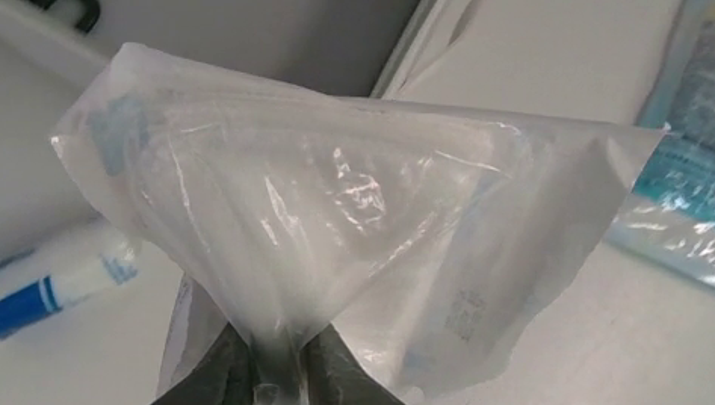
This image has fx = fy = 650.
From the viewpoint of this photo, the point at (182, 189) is 116 mm away.
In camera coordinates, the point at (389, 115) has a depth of 123 mm.
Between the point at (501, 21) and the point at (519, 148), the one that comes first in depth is the point at (519, 148).
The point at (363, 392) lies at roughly 98 mm from the camera.
